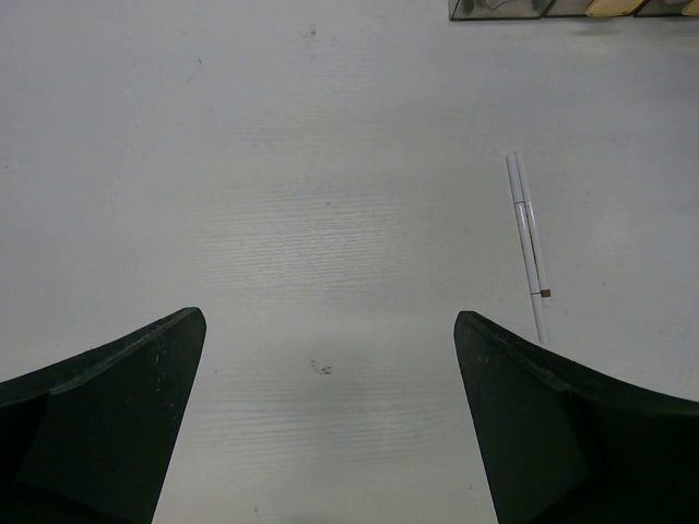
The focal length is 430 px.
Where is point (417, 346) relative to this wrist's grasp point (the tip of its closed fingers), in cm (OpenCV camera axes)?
(6.2, 4.3, 18.3)

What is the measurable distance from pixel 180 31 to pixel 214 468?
0.350 meters

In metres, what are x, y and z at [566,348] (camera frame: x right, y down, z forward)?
(0.175, 0.063, 0.335)

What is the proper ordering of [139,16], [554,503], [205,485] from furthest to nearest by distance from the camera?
[139,16]
[205,485]
[554,503]

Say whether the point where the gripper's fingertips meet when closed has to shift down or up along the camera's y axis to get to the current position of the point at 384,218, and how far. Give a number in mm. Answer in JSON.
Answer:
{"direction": "up", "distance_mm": 57}

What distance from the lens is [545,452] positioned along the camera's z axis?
84 mm

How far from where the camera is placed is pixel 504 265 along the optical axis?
0.339m

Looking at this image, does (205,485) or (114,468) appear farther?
(205,485)

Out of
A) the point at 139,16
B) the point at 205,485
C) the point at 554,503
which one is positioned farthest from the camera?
the point at 139,16

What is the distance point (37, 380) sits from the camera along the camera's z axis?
8.4 cm

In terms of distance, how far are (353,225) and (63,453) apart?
0.276 m

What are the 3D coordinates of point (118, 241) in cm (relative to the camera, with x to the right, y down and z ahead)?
(-17.7, -2.2, 33.2)

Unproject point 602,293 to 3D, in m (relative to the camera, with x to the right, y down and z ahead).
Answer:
(0.207, 0.019, 0.339)

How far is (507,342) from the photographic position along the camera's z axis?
10.8 cm

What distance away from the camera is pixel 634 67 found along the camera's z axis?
0.354m

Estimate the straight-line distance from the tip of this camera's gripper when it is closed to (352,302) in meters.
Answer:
0.185

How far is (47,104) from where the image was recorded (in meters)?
0.339

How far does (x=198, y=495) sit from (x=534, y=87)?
1.377ft

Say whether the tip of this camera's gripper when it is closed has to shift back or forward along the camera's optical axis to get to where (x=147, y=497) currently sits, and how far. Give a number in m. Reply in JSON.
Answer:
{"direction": "back", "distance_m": 0.040}

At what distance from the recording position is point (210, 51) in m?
0.346

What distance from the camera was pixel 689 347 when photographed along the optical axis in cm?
33.7

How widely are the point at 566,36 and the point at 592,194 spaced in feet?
0.448

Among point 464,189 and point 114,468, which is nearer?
point 114,468

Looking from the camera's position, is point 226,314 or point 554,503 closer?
point 554,503

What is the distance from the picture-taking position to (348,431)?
1.070 ft

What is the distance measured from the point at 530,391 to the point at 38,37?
43.9 centimetres

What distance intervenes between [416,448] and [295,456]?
0.093m
